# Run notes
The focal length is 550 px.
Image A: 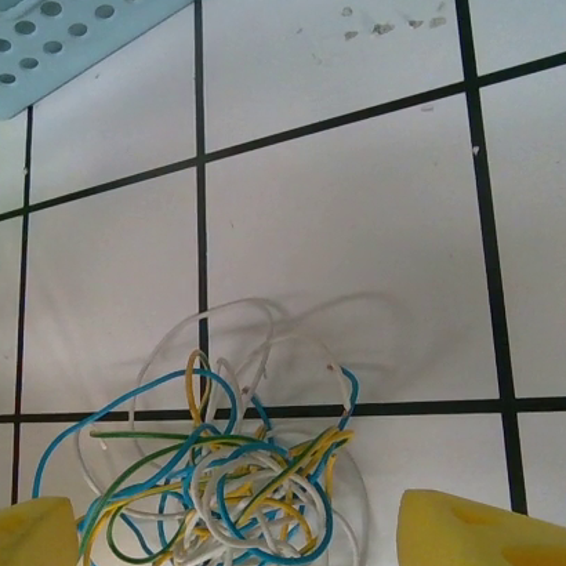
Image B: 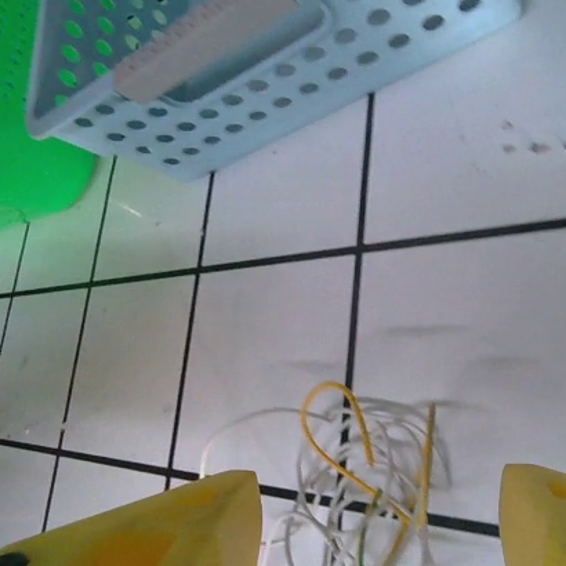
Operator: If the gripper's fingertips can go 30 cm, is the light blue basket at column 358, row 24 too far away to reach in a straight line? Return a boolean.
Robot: False
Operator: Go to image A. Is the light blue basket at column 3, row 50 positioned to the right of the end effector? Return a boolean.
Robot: False
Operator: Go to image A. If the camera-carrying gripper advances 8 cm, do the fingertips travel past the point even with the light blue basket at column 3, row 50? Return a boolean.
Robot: False
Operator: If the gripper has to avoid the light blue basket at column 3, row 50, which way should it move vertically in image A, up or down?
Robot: down
